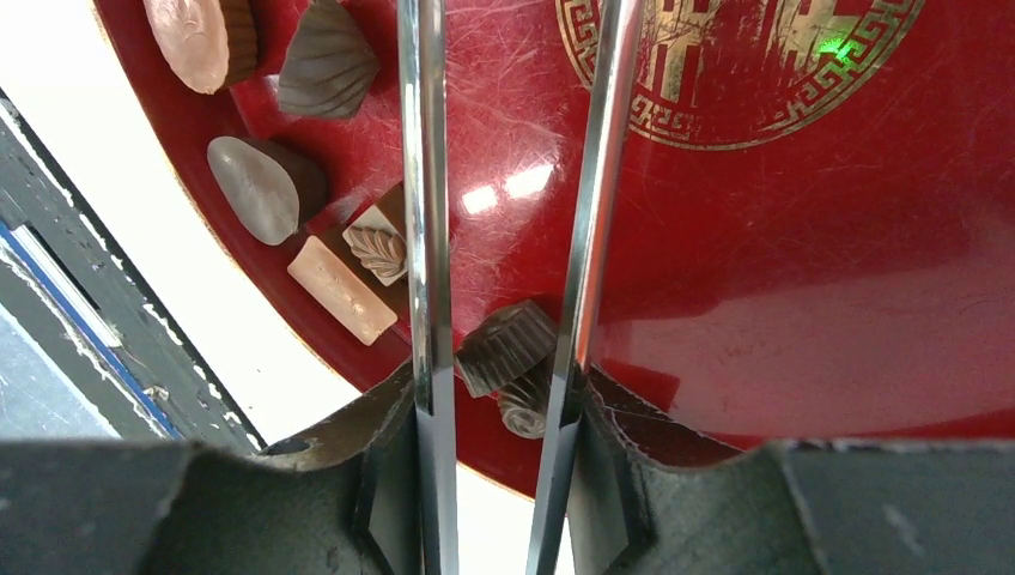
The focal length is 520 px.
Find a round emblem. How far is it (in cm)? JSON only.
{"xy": [755, 65], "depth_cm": 10.7}
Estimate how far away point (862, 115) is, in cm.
10.6
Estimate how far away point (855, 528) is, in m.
0.031
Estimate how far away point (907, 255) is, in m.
0.117
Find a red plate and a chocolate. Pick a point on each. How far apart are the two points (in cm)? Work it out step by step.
Red plate: pixel (808, 312), depth ≈ 13.1 cm
Chocolate: pixel (206, 35), depth ≈ 13.1 cm
Difference across the image ≈ 16.9 cm
Depth difference = 13.1 - 13.1 = 0.0 cm
Total distance = √(difference across the image² + depth difference²) = √(16.9² + 0.0²) = 16.9 cm
